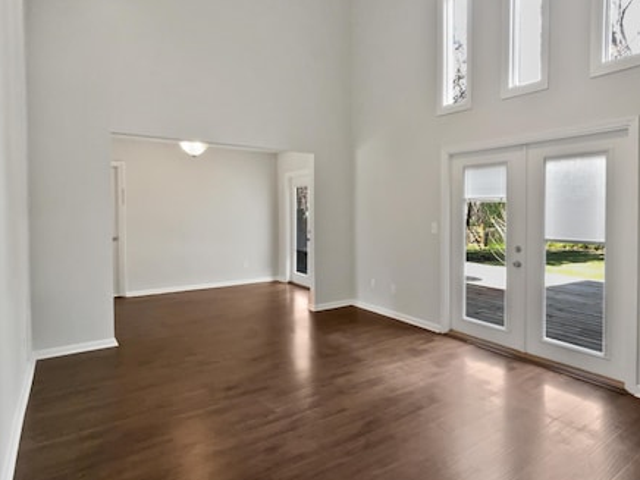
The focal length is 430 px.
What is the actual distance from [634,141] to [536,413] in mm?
2171

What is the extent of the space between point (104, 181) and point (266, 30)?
2.81 metres

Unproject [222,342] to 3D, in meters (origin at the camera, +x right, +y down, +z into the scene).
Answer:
(-1.05, 1.14, 4.85)

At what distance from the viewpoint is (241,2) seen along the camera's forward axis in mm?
5732

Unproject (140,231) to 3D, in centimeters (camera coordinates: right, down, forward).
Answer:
(-297, -12, 774)

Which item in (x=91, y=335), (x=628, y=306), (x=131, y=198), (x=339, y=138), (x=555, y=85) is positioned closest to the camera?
(x=628, y=306)

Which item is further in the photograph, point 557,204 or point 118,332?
point 118,332

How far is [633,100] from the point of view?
311 cm

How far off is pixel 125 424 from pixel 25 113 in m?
3.04

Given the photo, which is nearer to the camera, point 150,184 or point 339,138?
point 339,138

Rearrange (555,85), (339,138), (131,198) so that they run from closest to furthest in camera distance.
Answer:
(555,85) → (339,138) → (131,198)

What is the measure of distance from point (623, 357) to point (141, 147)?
7414 mm

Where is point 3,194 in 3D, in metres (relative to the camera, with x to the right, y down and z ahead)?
(-1.76, -0.24, 2.70)

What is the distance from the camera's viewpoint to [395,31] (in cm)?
572

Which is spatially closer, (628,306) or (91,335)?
(628,306)

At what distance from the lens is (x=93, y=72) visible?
4879 mm

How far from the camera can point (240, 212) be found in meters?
8.63

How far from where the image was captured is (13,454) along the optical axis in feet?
8.84

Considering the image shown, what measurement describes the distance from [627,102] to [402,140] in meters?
2.75

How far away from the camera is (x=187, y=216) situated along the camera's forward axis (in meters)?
8.13

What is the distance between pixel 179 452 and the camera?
2.63 metres

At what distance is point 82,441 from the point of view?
9.37ft

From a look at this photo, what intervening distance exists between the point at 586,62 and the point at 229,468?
4.01 meters
